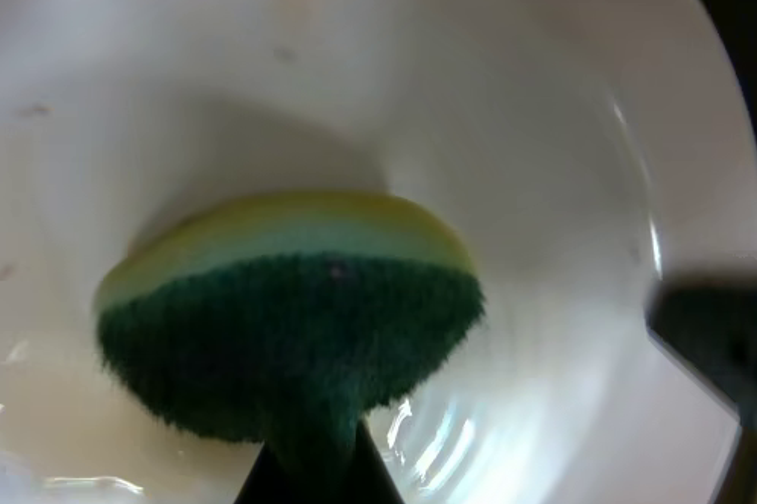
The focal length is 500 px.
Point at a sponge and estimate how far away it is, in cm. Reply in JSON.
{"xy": [297, 305], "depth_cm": 8.0}
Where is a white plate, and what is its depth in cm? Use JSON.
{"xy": [60, 113], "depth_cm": 7.8}
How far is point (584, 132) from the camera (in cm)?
10.7
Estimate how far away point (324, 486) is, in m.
0.068
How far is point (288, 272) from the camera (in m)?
0.081
